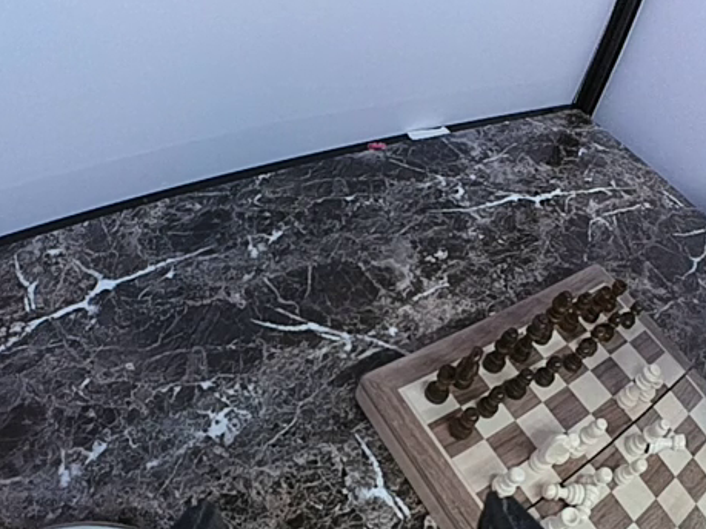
> Which one's further back, point (328,449) or point (306,329)?
Point (306,329) is further away.
> Which is closer: point (93,48), point (46,442)?
That's point (46,442).
> Which is the closer of the two, point (88,219) or point (339,400)?
Point (339,400), by the look of it.
> How far is point (679,412) located from point (306,329)? In cm, please.
Around 32.8 cm.
> Length of the straight line joining point (339,400) and point (328,449)? In cm, please.
They're about 4.1 cm apart.
> Depth reading at point (679,412)? In cm, please.
38.3 cm or so.
